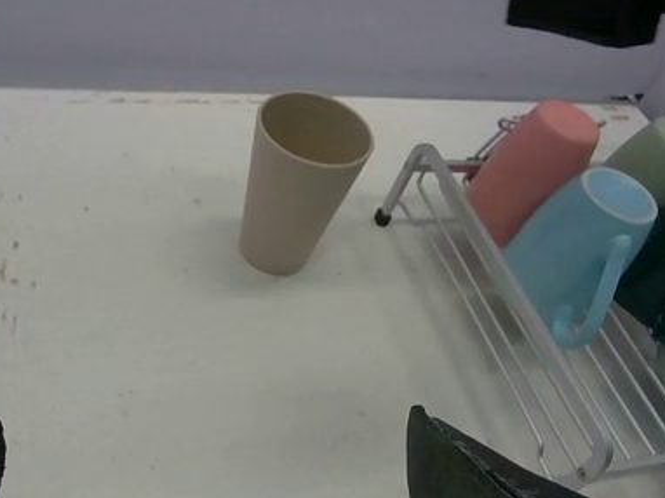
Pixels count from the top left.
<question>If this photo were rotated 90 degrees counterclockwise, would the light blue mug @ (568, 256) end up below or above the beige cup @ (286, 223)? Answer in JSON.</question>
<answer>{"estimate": "above"}</answer>
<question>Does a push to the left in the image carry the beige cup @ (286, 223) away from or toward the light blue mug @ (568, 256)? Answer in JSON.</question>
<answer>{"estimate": "away from"}</answer>
